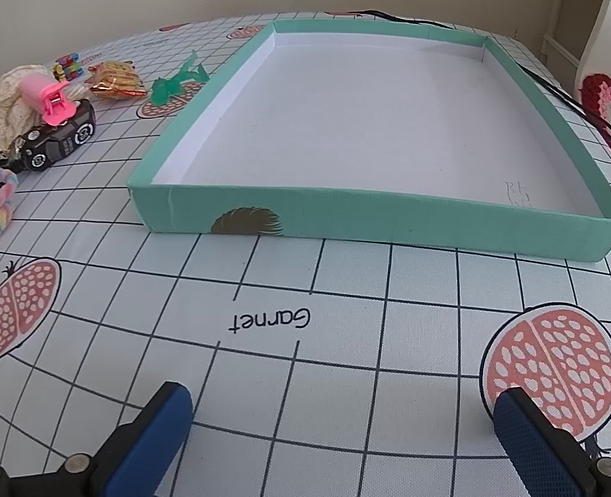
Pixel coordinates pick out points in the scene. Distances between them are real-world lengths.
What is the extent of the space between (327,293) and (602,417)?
0.123 metres

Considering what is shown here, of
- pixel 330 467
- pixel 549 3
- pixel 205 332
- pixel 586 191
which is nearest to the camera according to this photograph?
pixel 330 467

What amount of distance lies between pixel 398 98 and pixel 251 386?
22.3 cm

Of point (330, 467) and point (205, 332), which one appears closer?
point (330, 467)

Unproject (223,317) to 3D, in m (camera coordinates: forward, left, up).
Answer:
(0.137, 0.032, -0.026)

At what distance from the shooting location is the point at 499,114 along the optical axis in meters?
0.234

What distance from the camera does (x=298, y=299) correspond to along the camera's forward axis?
0.460ft

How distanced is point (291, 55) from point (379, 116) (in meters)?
0.154

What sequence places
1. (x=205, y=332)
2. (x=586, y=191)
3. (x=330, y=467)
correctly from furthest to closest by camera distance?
(x=586, y=191)
(x=205, y=332)
(x=330, y=467)

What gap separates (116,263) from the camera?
16.1 centimetres

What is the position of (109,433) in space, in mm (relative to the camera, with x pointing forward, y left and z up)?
(106, 74, -65)

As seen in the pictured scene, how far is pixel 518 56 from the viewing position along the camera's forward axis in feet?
1.184

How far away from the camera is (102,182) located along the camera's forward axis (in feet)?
0.689

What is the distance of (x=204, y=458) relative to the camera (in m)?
0.101

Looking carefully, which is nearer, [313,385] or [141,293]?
[313,385]

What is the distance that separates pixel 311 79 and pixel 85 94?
0.793 feet

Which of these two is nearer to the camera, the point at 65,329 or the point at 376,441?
the point at 376,441

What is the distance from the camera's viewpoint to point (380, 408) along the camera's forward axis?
109mm

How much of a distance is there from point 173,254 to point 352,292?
0.084 m

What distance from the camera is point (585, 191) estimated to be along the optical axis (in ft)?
0.508

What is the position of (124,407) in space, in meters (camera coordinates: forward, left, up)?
(0.113, 0.069, -0.056)

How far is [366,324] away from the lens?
0.428 ft

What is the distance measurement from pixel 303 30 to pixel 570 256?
13.22 inches
